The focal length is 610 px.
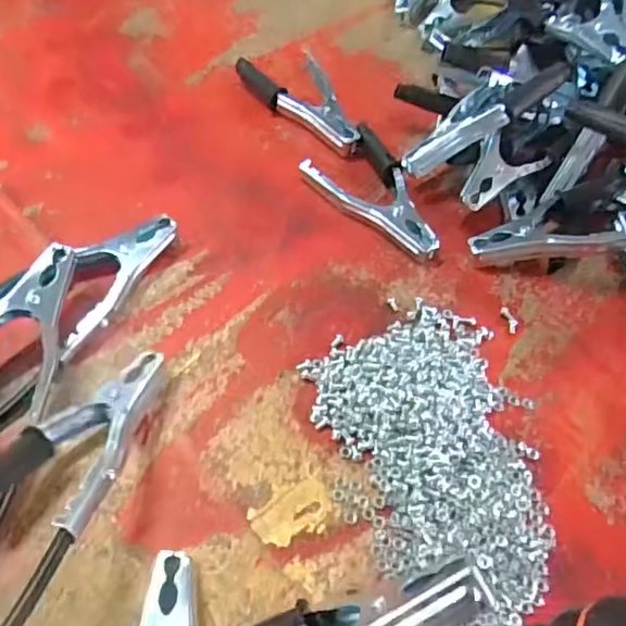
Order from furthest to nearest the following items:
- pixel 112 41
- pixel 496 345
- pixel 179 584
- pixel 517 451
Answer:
pixel 112 41
pixel 496 345
pixel 517 451
pixel 179 584

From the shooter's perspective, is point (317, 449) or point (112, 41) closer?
point (317, 449)

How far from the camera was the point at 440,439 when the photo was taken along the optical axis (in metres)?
0.407

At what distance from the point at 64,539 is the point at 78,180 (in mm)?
317

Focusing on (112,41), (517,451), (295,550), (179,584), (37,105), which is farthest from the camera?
(112,41)

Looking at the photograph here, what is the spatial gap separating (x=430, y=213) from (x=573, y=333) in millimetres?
157

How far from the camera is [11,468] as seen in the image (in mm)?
362

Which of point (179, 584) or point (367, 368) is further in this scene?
point (367, 368)

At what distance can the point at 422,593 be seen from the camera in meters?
0.255

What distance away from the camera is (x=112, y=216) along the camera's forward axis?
20.04 inches

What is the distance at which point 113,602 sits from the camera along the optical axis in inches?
14.11

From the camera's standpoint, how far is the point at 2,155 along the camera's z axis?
53.4 cm

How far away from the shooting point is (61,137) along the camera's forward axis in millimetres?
551

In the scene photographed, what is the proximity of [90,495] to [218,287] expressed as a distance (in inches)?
7.64

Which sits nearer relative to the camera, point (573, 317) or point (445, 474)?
point (445, 474)

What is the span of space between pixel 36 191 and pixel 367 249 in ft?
0.928

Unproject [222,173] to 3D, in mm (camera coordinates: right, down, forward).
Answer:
(-80, -123, 542)

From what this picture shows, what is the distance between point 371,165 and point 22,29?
0.390 m

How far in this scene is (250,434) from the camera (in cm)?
41.9

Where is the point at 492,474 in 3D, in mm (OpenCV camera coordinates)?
(119, 107, 407)

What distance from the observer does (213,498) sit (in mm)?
393

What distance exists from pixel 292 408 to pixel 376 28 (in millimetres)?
473

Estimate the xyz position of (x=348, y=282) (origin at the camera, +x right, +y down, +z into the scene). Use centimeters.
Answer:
(2.8, -2.5, 49.2)
